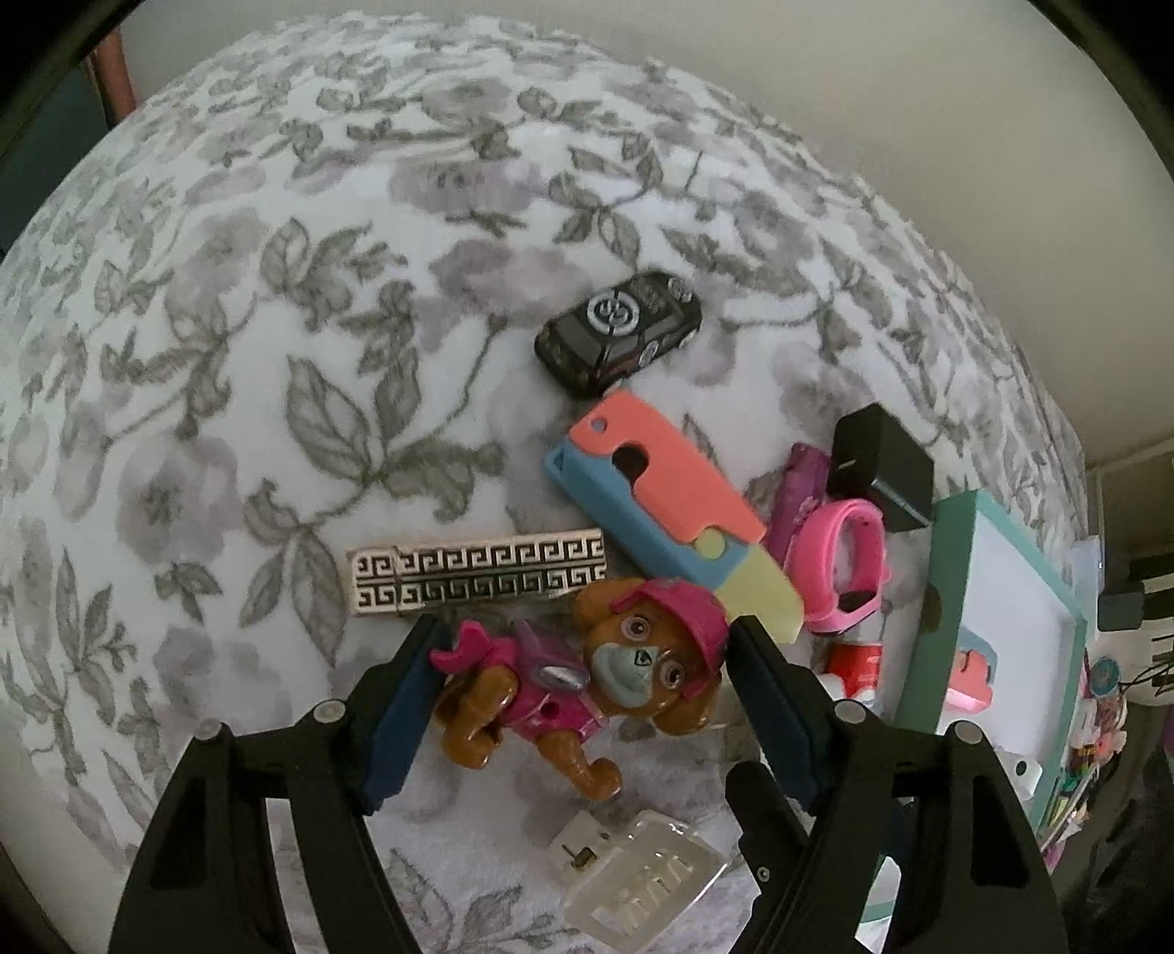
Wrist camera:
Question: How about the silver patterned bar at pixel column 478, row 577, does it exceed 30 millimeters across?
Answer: No

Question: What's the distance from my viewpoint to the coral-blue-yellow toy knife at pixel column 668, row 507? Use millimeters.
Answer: 140 millimeters from the camera.

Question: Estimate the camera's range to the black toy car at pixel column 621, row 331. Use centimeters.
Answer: 14.4 centimeters or so.

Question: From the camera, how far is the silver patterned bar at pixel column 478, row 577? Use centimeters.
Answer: The silver patterned bar at pixel column 478, row 577 sits about 13.0 centimeters away.

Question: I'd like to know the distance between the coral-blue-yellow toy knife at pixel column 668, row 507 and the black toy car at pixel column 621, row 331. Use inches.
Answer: Around 2.4 inches.

